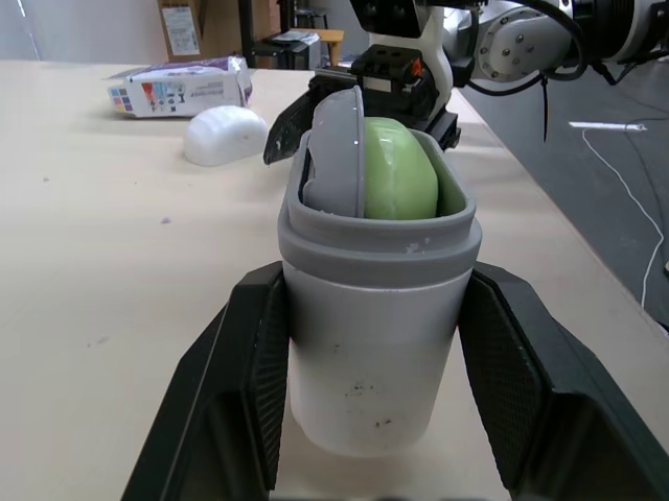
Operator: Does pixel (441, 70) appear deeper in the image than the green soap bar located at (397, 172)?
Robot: Yep
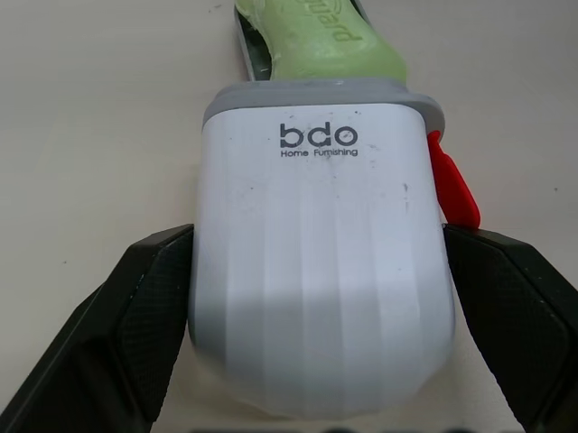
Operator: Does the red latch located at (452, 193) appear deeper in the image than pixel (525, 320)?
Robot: Yep
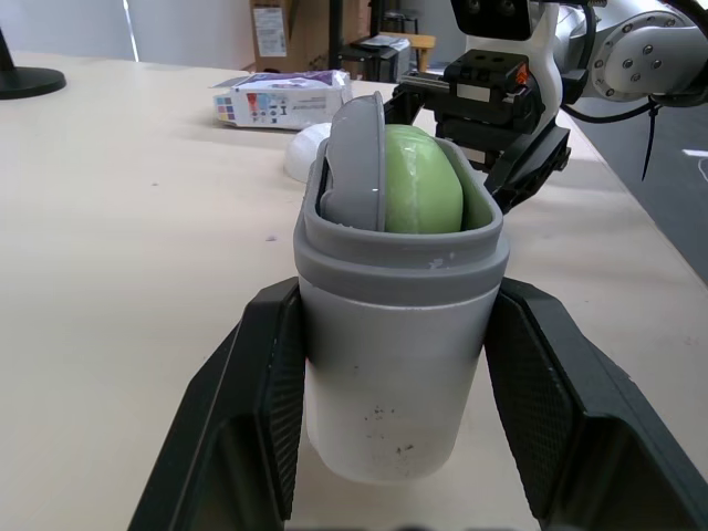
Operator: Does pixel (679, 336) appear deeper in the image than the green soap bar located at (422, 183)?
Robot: Yep
